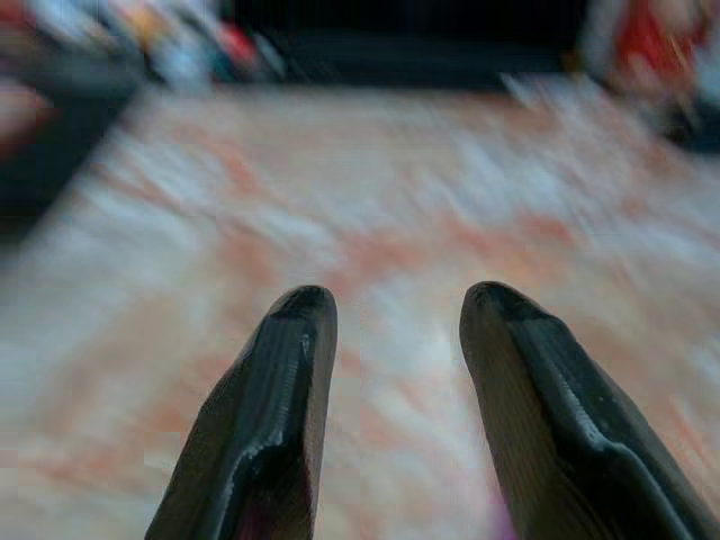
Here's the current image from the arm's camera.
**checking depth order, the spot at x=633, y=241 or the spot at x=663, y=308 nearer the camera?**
The spot at x=663, y=308

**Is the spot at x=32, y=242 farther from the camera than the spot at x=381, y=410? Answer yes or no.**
Yes

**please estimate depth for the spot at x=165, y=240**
40.6 centimetres

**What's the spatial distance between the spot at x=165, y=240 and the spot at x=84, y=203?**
11.2 centimetres

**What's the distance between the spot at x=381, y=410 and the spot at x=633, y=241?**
32.3 centimetres

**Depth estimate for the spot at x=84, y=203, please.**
44.6 centimetres

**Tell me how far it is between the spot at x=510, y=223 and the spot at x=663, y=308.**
15.2 centimetres

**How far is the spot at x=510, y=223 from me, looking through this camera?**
45.5 centimetres

